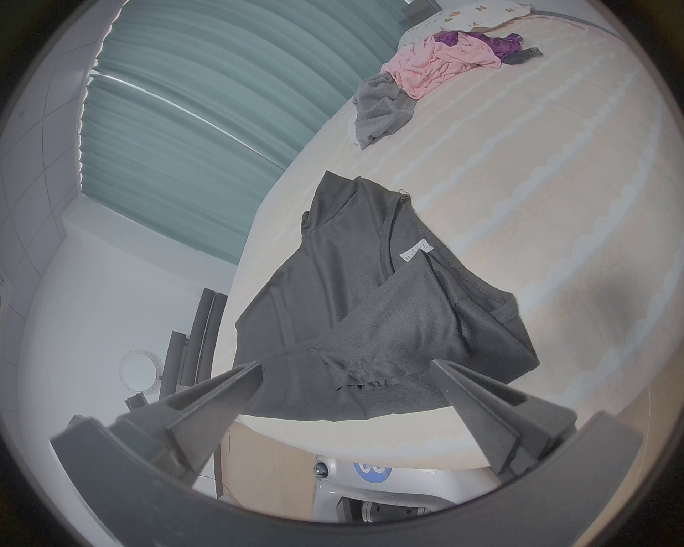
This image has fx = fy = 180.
Relative to the camera, is point (346, 293) farther off than point (373, 349)? Return a boolean.
Answer:
True
Relative to the camera, is point (428, 119) farther off than point (488, 175)? Return a boolean.
Answer:
True
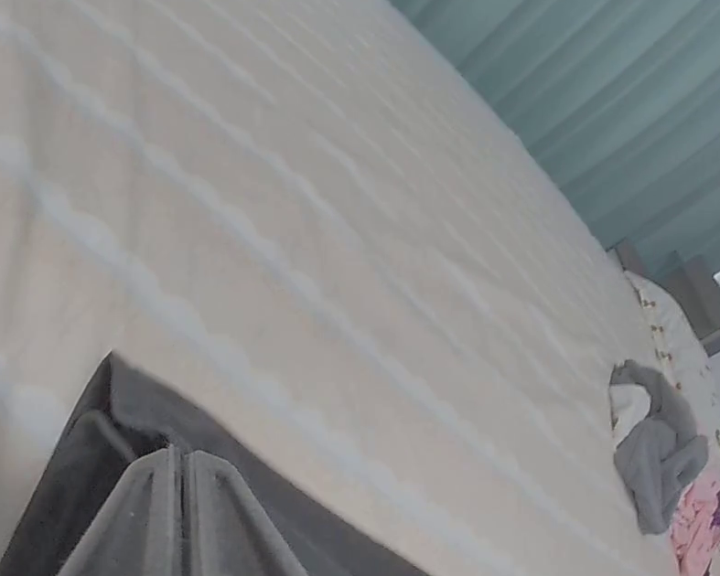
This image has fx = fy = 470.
Relative to the camera, is point (347, 352) farther off than point (495, 218)? Return a boolean.
Answer:
False
Relative to the camera, is point (345, 289) farther off than point (100, 398)? Return a boolean.
Answer:
True
